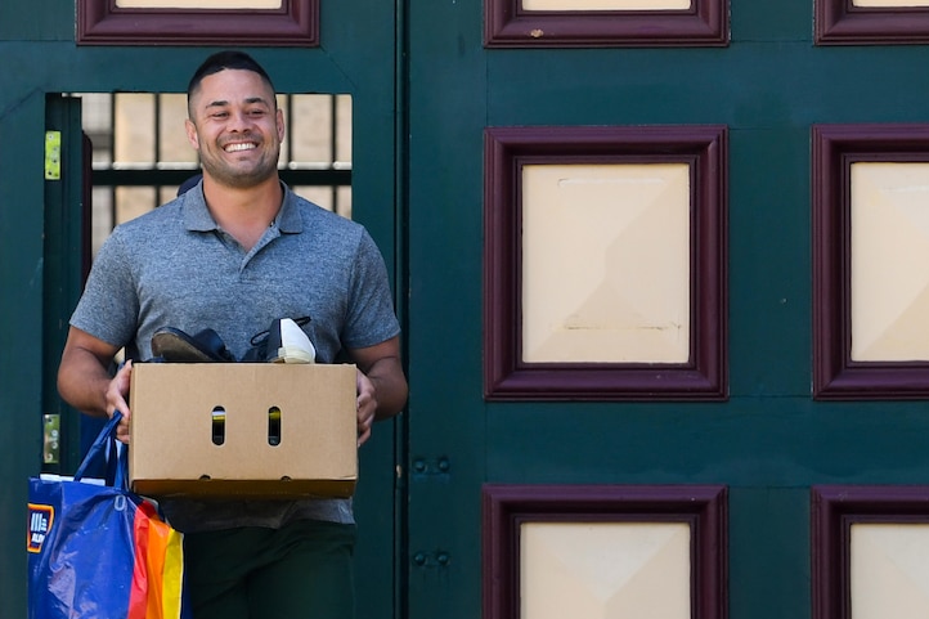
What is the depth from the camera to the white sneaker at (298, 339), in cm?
724.2
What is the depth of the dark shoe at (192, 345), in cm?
725.8
